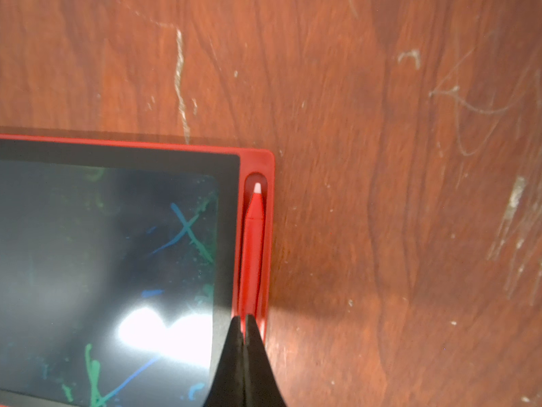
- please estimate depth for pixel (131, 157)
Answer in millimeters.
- 99 mm.
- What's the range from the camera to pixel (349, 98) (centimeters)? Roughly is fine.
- 10 cm.
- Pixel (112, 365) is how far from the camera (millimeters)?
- 110 mm.
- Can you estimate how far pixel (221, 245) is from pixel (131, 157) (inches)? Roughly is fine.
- 2 in.
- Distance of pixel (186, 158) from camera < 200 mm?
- Yep.
